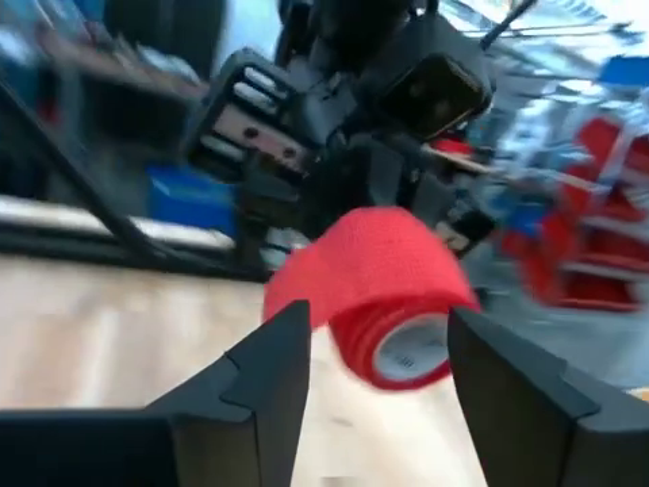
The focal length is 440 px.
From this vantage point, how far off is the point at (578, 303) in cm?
293 cm
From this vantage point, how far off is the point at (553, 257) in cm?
289 cm
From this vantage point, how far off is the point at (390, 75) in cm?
22 cm
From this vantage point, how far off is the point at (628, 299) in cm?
310 cm
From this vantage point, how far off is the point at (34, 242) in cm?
52 cm
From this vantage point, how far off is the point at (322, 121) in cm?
21 cm
